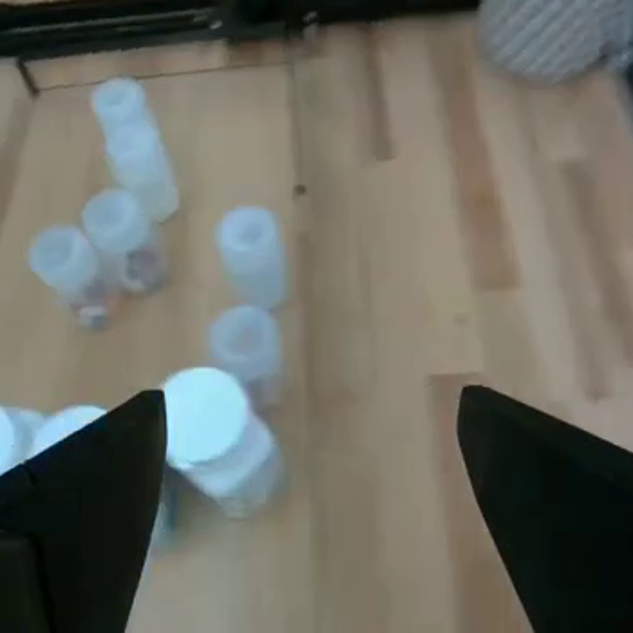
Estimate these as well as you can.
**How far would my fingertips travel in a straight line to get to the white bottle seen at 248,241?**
20.1 centimeters.

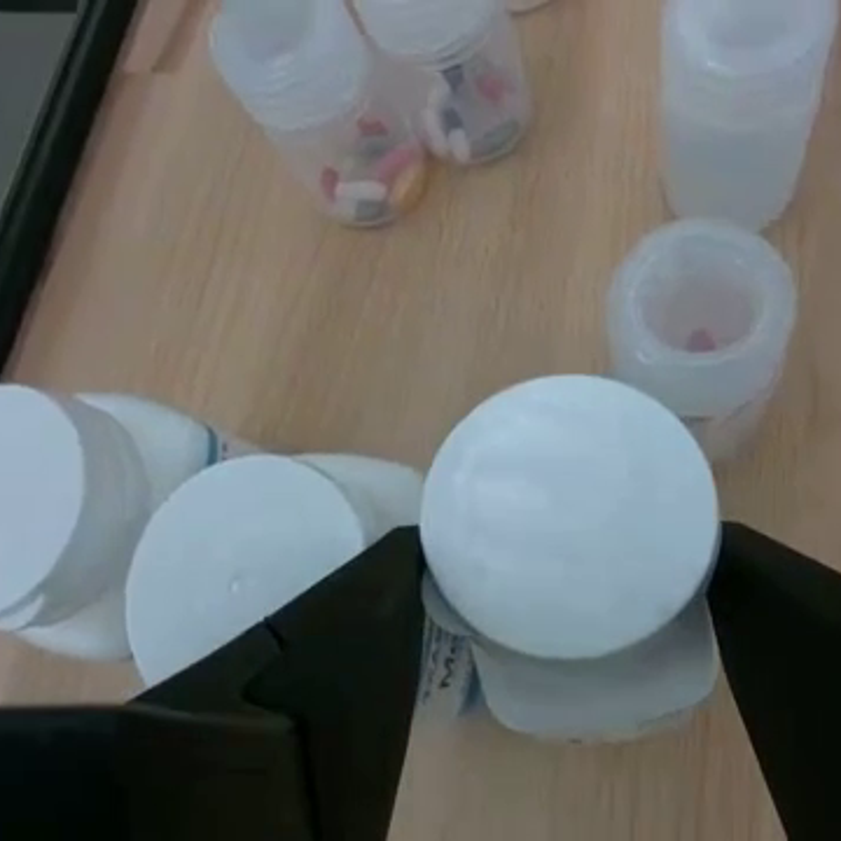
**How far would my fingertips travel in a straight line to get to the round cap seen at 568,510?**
1.4 centimeters.

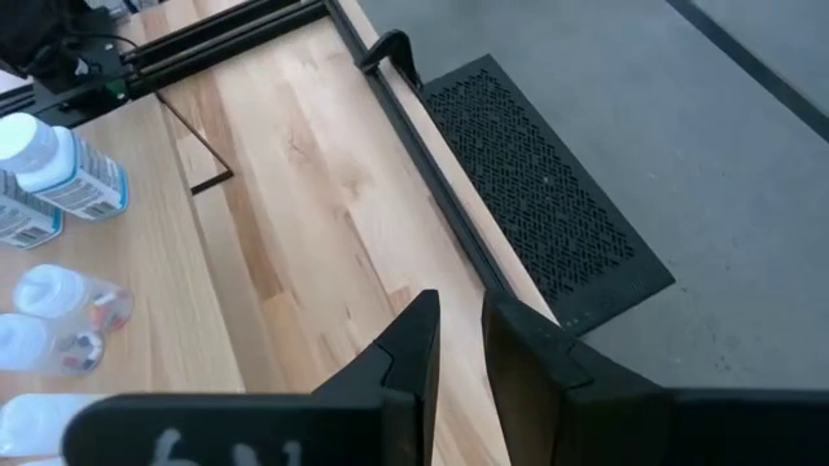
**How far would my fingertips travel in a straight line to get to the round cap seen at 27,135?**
32.9 centimeters.

